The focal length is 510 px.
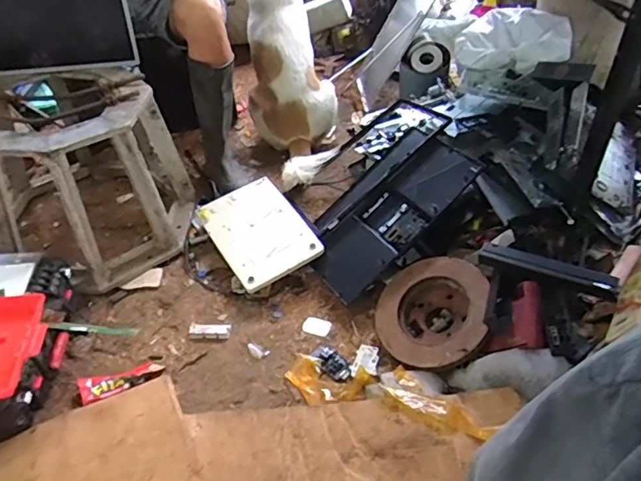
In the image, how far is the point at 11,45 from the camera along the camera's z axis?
1185 mm

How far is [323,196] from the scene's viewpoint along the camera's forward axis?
1449 mm

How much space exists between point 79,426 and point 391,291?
25.85 inches

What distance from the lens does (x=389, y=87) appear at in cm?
175.1

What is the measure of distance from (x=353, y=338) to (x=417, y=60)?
3.078 ft

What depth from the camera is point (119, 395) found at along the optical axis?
100.7 centimetres

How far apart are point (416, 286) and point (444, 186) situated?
0.780 feet

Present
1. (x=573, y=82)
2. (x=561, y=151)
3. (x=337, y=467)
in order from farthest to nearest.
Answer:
(x=573, y=82), (x=561, y=151), (x=337, y=467)

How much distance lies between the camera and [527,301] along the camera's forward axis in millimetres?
952

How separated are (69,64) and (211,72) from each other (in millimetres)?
324

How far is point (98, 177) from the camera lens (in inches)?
58.77

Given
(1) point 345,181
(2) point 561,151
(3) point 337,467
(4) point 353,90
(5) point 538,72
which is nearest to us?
(3) point 337,467

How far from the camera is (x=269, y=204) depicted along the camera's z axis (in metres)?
1.304

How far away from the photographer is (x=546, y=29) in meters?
1.495

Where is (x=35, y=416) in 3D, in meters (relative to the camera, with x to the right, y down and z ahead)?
(-0.527, 0.327, 0.978)

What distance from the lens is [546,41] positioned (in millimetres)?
1509

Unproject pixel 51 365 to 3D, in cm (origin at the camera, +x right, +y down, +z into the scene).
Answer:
(-51.7, 24.1, 101.4)

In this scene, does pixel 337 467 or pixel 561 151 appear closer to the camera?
pixel 337 467

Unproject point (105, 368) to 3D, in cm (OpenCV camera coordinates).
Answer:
(-44.5, 26.6, 108.6)

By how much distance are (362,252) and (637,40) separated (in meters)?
0.663

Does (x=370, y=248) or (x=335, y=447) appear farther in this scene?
(x=370, y=248)

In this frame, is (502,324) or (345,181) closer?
(502,324)

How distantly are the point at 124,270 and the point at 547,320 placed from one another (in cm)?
93.1
